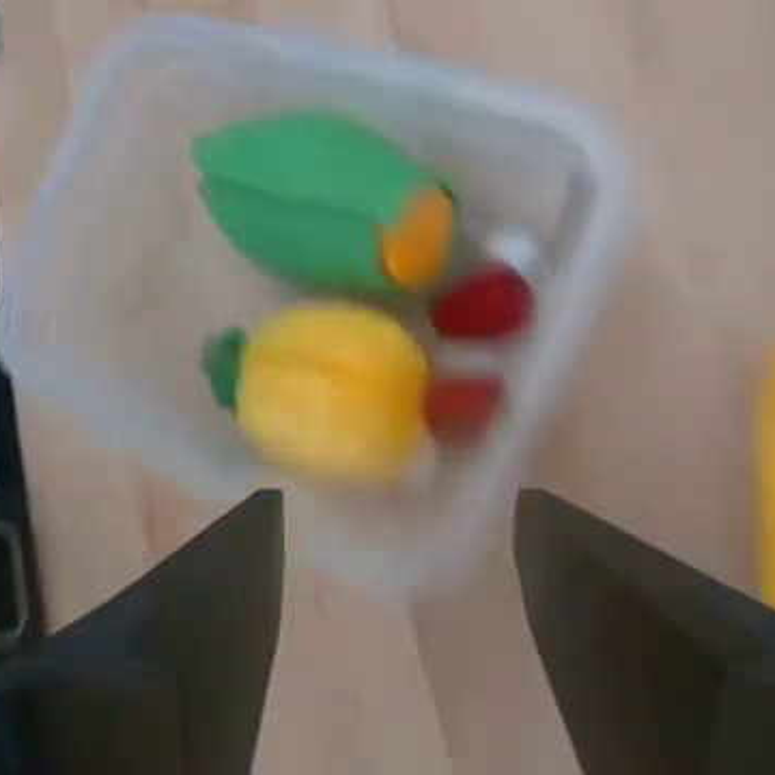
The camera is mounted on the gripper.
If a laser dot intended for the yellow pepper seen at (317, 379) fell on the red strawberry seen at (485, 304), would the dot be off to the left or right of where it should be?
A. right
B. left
A
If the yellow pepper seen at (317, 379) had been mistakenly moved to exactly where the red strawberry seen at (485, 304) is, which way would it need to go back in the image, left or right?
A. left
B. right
A
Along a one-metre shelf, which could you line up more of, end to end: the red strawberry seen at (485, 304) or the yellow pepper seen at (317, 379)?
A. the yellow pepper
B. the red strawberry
B
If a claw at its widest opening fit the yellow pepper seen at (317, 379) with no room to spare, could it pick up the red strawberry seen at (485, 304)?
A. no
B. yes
B
